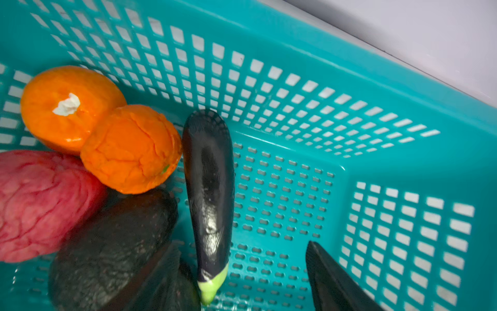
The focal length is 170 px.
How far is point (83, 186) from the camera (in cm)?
11.9
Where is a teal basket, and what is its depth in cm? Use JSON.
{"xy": [349, 94], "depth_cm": 9.5}
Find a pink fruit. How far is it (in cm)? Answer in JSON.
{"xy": [40, 205], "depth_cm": 10.2}
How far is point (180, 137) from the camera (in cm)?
14.2
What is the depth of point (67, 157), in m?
0.13
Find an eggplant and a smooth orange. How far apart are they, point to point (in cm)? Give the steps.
Eggplant: pixel (208, 188), depth ≈ 13.5 cm
Smooth orange: pixel (67, 107), depth ≈ 11.7 cm
Gap in the image plane ≈ 10.6 cm
Depth gap = 13.5 − 11.7 = 1.8 cm
Distance = √(gap in the image plane² + depth gap²) = √(10.6² + 1.8²) = 10.8 cm
